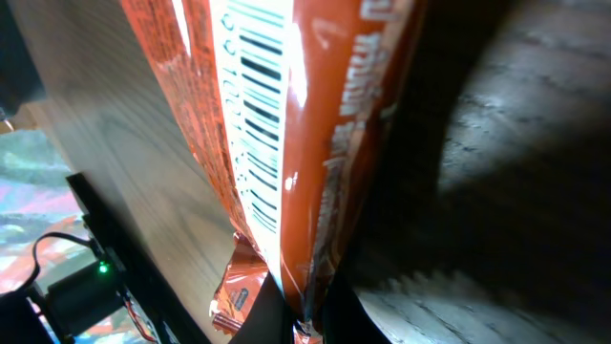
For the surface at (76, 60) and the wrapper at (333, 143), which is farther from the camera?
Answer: the surface at (76, 60)
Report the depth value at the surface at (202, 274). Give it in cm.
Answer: roughly 21.1 cm
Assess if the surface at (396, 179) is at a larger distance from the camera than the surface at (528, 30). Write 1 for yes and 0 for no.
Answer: 1
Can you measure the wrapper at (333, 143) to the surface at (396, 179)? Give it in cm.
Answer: roughly 2.3 cm
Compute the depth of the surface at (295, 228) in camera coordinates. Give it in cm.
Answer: roughly 6.1 cm
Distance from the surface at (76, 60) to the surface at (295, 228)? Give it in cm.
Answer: roughly 24.1 cm
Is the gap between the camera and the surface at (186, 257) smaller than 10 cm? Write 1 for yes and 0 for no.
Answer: 0
